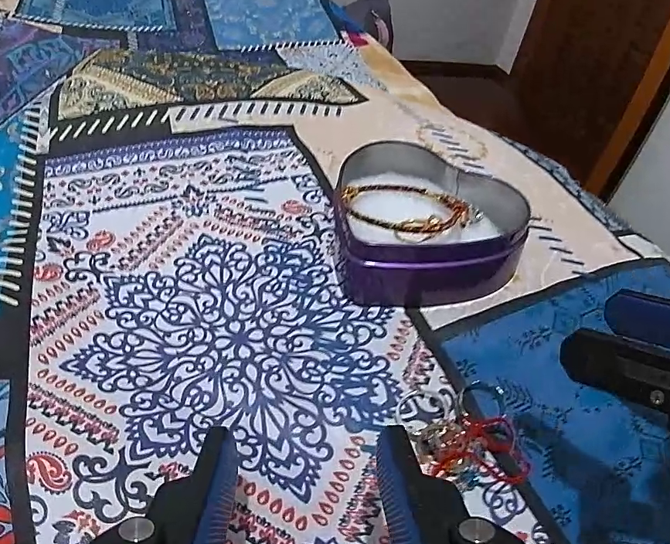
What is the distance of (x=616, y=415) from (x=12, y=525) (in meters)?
0.237

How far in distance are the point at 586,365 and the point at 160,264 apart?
0.628ft

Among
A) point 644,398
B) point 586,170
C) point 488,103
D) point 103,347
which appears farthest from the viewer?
point 488,103

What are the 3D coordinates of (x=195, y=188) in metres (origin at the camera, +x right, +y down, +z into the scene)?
(-0.082, -0.051, 0.270)

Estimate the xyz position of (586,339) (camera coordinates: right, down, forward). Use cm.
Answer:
(8.2, 2.0, 13.8)

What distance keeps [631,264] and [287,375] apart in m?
0.219

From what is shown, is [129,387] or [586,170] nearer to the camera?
[129,387]

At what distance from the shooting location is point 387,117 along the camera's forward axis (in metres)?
0.353

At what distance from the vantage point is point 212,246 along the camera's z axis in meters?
0.238

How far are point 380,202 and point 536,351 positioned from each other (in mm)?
106

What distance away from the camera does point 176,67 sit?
1.123ft

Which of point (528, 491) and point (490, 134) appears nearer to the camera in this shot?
point (528, 491)

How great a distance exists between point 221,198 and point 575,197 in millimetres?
242

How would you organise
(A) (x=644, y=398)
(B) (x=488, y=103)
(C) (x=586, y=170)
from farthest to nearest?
(B) (x=488, y=103), (C) (x=586, y=170), (A) (x=644, y=398)

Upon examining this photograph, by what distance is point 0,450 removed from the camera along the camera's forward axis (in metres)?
0.117

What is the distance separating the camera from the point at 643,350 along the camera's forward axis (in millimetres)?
122

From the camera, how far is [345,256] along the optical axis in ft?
0.674

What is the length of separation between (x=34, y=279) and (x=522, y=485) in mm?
225

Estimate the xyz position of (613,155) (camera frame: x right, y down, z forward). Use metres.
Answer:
(0.750, -0.329, 1.098)

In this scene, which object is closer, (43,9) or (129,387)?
(129,387)

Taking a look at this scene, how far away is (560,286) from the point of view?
9.08 inches

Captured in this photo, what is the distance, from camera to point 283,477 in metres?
0.152

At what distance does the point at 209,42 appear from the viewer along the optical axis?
24.63 inches
